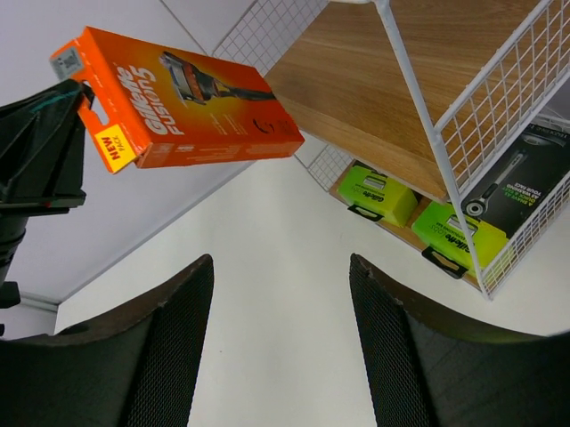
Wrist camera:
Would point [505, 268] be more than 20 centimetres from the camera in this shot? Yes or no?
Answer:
Yes.
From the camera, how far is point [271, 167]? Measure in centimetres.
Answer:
About 73.3 centimetres.
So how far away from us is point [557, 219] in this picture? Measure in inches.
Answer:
About 16.0 inches.
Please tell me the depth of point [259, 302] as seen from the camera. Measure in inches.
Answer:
About 23.3 inches.
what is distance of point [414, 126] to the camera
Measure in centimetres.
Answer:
About 26.8 centimetres.
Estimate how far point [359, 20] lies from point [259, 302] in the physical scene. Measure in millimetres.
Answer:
About 439 millimetres.
